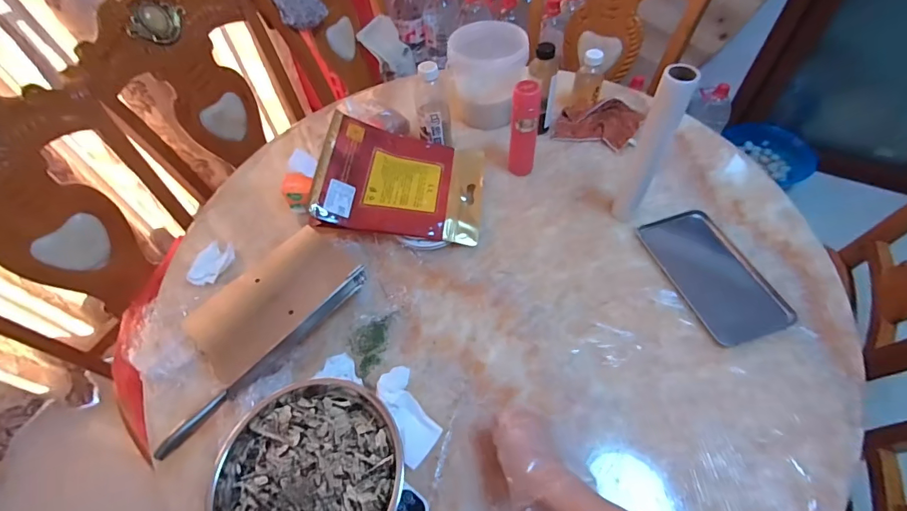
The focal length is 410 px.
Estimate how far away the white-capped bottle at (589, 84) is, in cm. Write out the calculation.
Endpoints: (595, 48), (581, 113)
Physical span ~ 15.8 cm
Span in pixels = sqrt((595 - 581)**2 + (113 - 48)**2) = 66 px
Distance = focal length * physical span / span in pixels = 410 * 15.8 / 66 = 98.2 cm
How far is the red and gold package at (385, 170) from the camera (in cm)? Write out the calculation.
Endpoints: (316, 166), (482, 191)
Physical span ~ 34.9 cm
Span in pixels = sqrt((482 - 316)**2 + (191 - 166)**2) = 168 px
Distance = focal length * physical span / span in pixels = 410 * 34.9 / 168 = 85.2 cm
